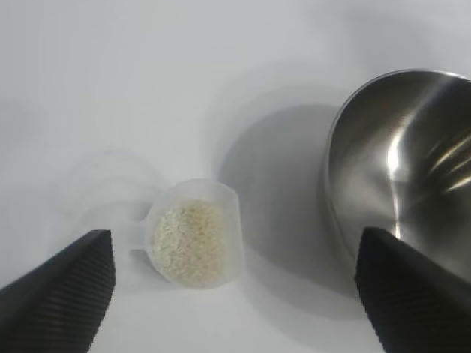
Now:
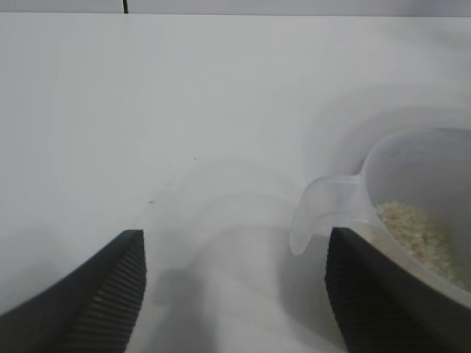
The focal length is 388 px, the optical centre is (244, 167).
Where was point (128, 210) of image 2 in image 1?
[70, 165]
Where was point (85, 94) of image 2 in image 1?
[29, 60]
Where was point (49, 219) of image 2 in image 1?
[17, 171]
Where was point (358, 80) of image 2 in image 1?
[254, 48]
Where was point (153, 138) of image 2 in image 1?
[86, 105]
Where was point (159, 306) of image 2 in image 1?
[92, 228]
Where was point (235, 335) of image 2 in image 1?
[136, 244]
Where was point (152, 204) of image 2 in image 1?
[87, 161]
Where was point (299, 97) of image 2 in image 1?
[203, 66]
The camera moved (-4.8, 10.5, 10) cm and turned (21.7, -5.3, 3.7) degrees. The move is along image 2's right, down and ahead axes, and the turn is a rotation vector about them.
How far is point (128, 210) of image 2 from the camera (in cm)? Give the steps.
In image 1: (70, 165)
Lens distortion: small
Corrected for the turn = (70, 165) rotated by (-21.7, 5.3, -3.7) degrees = (105, 327)
Shift in y = 327 − 210 = 117 px
Pixels from centre = 327 − 167 = 160 px
Depth = (focal length × move down − pixels from centre × move ahead) ÷ shift = (388 × 10.5 − 160 × 10) ÷ 117 = (4074 − 1600) ÷ 117 = 2474 ÷ 117 = 21.1 cm
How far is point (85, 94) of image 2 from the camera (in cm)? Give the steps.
In image 1: (29, 60)
Lens distortion: small
Corrected for the turn = (29, 60) rotated by (-21.7, 5.3, -3.7) degrees = (77, 223)
Shift in y = 223 − 94 = 129 px
Pixels from centre = 223 − 167 = 56 px
Depth = (focal length × move down − pixels from centre × move ahead) ÷ shift = (388 × 10.5 − 56 × 10) ÷ 129 = (4074 − 560) ÷ 129 = 3514 ÷ 129 = 27.2 cm
